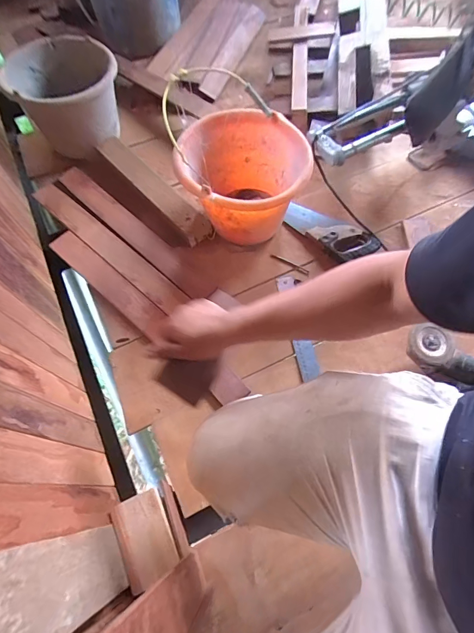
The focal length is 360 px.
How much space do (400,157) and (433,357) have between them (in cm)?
66.0

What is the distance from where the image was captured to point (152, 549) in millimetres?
550

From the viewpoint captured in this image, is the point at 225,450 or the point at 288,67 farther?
the point at 288,67

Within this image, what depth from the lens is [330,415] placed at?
40.0 centimetres

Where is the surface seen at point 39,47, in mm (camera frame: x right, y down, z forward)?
(-509, -692, 995)

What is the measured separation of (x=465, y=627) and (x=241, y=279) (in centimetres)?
70.0

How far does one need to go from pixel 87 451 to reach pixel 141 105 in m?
1.040

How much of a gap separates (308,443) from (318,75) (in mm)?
1253

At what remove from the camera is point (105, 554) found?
495 millimetres

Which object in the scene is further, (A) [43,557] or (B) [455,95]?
(B) [455,95]

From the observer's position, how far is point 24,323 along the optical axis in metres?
0.611

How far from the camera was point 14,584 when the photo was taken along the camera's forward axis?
1.028ft

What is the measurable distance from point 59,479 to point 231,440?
0.825ft

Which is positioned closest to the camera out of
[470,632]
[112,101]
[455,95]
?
[470,632]

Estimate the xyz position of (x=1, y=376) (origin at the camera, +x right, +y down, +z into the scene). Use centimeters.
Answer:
(-29.9, 7.8, 46.7)

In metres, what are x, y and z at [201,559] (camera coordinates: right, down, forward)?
(-0.061, 0.427, 0.607)

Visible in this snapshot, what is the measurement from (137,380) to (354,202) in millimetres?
698

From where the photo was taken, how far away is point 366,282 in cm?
39.7

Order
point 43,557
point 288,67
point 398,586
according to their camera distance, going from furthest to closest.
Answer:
point 288,67, point 43,557, point 398,586

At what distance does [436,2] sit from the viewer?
4.377 feet

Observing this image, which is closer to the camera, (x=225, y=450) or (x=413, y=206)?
(x=225, y=450)

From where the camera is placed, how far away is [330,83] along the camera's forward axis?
1095mm

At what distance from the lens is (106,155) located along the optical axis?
3.318 ft
